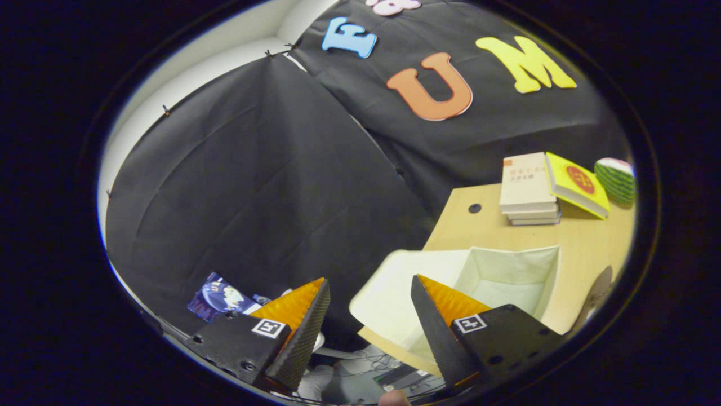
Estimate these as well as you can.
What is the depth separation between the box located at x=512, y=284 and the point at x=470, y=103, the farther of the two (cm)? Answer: about 20.9 centimeters
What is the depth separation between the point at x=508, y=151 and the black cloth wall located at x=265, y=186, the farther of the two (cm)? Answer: about 19.2 centimeters
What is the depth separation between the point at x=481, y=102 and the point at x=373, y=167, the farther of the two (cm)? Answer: about 44.5 centimeters
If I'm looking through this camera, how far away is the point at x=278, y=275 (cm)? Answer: about 78.2 centimeters
